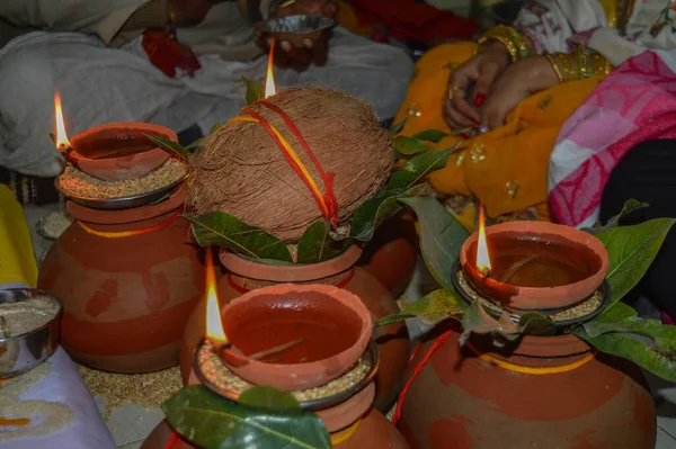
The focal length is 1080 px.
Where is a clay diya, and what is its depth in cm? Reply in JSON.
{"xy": [293, 335], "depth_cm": 66.9}
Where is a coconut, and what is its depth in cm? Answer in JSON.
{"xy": [269, 174], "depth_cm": 78.7}
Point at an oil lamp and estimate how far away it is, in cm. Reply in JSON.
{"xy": [532, 266], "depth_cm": 73.9}
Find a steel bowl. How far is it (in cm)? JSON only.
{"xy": [298, 27], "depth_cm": 131.1}
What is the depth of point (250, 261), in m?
0.785
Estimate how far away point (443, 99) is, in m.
1.257
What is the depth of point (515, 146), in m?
1.101
